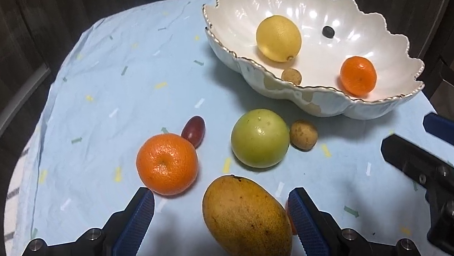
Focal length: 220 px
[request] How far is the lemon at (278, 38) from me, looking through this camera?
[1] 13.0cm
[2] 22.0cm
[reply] [2]
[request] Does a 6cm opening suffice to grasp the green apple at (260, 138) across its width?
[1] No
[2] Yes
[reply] [2]
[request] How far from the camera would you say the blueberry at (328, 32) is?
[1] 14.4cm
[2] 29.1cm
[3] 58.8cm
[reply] [2]
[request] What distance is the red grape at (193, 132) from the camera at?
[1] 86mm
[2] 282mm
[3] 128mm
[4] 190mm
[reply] [4]
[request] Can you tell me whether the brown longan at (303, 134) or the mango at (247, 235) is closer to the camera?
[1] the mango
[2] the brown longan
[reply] [1]
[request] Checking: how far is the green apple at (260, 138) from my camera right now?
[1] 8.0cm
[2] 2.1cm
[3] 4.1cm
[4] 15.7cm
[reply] [4]
